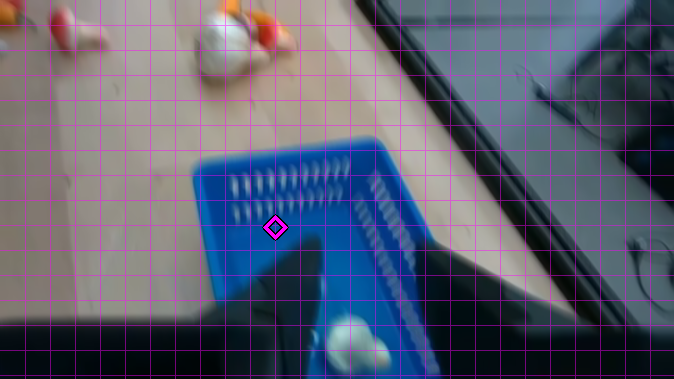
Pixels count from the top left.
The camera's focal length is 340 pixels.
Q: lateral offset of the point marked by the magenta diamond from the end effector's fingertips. Best guess: 5.3 centimeters to the left.
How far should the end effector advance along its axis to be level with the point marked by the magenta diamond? I'd say 10.7 centimeters.
